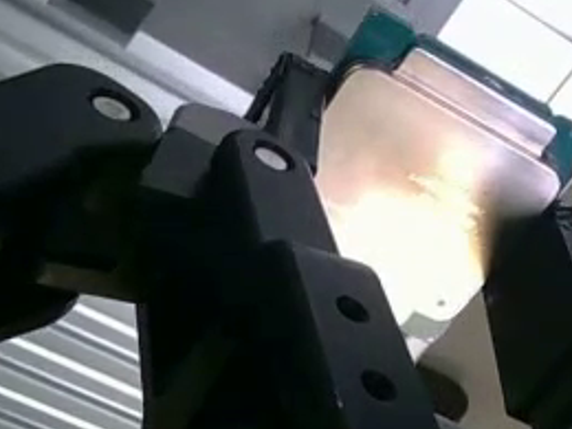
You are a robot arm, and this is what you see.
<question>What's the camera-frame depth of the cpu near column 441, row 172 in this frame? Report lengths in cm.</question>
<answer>It's about 14.0 cm away.</answer>
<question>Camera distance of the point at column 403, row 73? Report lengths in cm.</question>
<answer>It's 13.2 cm away.</answer>
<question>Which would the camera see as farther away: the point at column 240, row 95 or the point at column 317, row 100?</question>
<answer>Probably the point at column 240, row 95.</answer>
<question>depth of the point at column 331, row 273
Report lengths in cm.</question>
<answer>About 8.8 cm from the camera.</answer>
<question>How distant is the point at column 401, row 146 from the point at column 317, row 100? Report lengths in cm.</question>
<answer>approx 1.6 cm</answer>
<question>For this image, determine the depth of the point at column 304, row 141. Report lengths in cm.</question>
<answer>It's 12.0 cm away.</answer>
